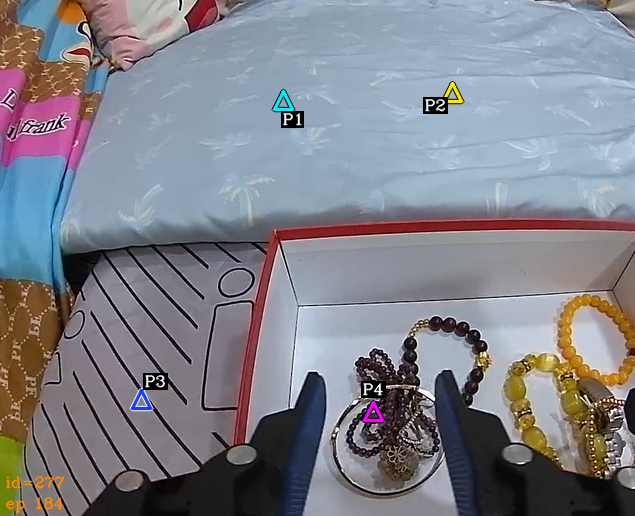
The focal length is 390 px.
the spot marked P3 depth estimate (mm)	212
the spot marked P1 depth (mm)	379
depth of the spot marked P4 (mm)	188
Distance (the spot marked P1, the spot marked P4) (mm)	316
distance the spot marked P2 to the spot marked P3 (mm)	393
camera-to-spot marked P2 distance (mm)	365
